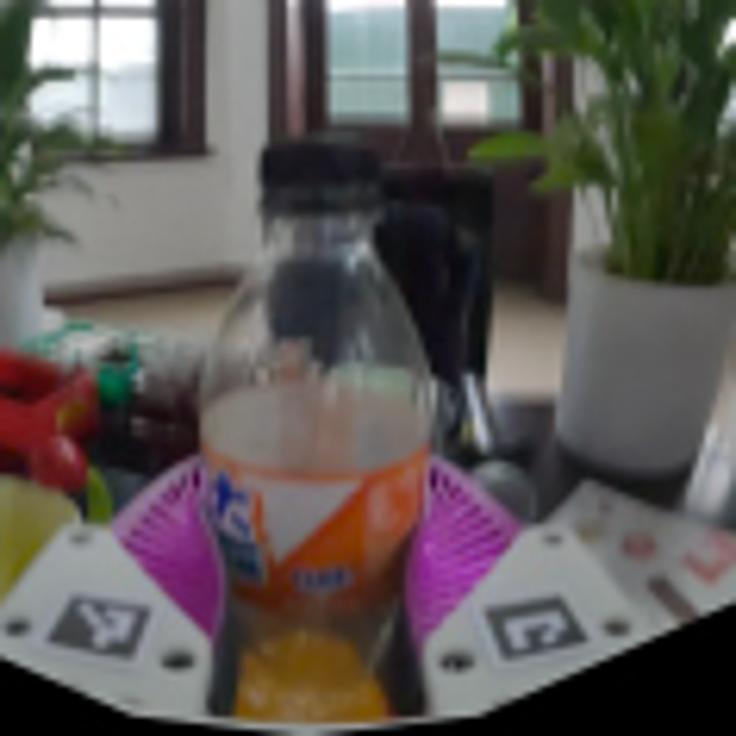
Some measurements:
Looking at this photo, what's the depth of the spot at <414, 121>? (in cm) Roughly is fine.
309 cm

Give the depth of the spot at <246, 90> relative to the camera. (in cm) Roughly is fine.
280 cm

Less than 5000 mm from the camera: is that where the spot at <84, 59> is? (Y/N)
Y

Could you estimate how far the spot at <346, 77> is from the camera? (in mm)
3030 mm

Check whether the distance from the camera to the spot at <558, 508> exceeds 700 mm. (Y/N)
N

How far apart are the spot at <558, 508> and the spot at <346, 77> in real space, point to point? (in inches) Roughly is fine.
129 in

